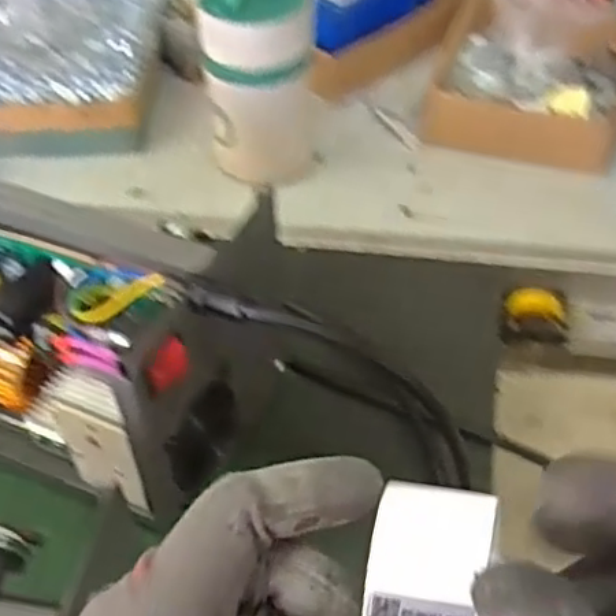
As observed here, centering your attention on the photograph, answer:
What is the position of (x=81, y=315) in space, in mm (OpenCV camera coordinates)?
(-121, 5, 444)

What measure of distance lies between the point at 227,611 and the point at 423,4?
2.723ft

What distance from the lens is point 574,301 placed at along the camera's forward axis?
2.386 feet

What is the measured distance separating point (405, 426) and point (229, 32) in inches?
13.72

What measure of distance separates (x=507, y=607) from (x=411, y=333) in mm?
516

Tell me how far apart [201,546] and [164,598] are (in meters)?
0.015

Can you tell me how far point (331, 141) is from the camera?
32.77 inches

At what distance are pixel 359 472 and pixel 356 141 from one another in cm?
65.0

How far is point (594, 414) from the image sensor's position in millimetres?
691

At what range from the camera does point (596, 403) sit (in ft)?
2.300

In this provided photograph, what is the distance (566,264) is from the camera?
2.234 feet

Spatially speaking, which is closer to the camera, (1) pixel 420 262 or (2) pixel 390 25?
(1) pixel 420 262

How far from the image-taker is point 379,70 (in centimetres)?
88.7

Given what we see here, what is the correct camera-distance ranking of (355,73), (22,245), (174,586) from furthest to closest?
(355,73) > (22,245) > (174,586)

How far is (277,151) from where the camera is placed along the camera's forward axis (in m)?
0.775

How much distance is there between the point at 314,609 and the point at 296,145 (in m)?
0.608

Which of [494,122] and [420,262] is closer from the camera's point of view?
[420,262]

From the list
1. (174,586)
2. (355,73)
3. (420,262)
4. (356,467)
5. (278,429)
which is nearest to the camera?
(174,586)

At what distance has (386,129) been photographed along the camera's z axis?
33.41 inches

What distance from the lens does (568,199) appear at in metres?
0.764

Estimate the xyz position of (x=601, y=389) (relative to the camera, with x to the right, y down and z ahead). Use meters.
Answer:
(0.255, 0.072, 0.715)

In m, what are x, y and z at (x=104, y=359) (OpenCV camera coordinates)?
(-0.103, 0.027, 0.418)
